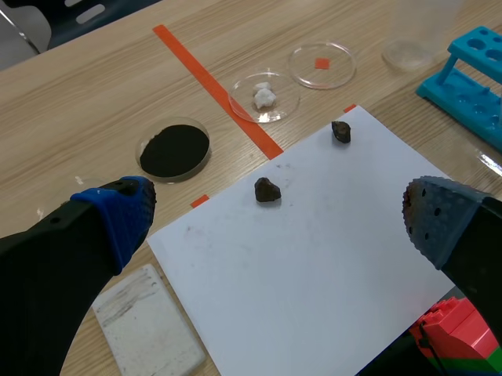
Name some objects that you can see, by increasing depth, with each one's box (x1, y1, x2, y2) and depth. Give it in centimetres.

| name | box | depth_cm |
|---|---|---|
| white paper sheet | [148, 107, 453, 376] | 29.9 |
| dark brown rock | [254, 177, 282, 202] | 32.4 |
| dark brown rock | [332, 121, 351, 143] | 35.2 |
| petri dish | [35, 175, 106, 222] | 36.1 |
| blue test tube rack | [417, 27, 502, 152] | 36.4 |
| black powder | [140, 125, 209, 178] | 37.2 |
| petri dish | [136, 117, 211, 183] | 37.3 |
| clear plastic cup | [383, 0, 464, 70] | 38.5 |
| white rock | [254, 89, 276, 109] | 39.3 |
| white rock | [253, 82, 271, 96] | 40.4 |
| petri dish | [229, 70, 300, 123] | 41.2 |
| petri dish | [288, 42, 356, 89] | 43.4 |
| red plastic block | [315, 58, 330, 70] | 43.6 |

